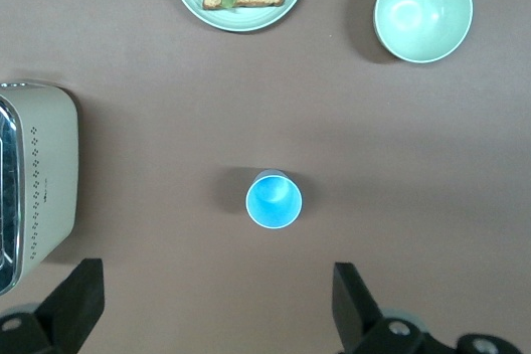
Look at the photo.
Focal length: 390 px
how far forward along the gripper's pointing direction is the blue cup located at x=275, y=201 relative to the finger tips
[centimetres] 43.2
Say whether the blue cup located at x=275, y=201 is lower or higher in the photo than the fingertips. higher
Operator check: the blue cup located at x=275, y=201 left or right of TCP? right
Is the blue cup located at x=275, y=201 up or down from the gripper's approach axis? down
